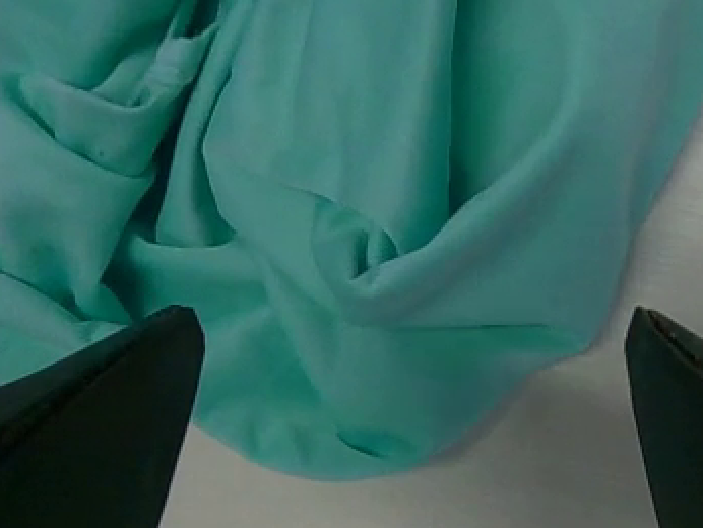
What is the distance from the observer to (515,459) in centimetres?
26.5

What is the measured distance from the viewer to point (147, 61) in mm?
268

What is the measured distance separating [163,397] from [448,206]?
3.67 inches

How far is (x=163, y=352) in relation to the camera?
0.136 meters

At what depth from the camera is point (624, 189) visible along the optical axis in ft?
0.649

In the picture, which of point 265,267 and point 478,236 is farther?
point 265,267

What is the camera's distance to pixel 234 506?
0.315 m

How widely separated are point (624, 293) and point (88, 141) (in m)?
0.178

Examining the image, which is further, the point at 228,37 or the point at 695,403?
the point at 228,37

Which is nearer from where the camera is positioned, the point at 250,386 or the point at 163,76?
the point at 163,76

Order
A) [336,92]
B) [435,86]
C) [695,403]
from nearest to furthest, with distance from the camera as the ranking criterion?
[695,403] < [435,86] < [336,92]

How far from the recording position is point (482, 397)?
0.825 feet

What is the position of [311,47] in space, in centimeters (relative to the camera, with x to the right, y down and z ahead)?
(-1.0, -5.5, 20.4)

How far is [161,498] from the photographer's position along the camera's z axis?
0.451 feet

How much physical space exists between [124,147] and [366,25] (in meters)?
0.109

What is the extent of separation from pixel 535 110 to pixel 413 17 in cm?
3.5

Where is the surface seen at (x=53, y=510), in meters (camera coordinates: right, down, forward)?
(-0.035, 0.030, 0.100)

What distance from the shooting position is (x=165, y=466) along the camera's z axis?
13.9cm

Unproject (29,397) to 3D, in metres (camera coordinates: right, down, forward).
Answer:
(-0.039, 0.016, 0.103)

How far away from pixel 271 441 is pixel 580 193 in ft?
0.453

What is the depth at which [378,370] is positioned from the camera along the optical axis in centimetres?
25.2

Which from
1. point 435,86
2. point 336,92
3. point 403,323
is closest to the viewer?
point 435,86

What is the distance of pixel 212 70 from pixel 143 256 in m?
0.077
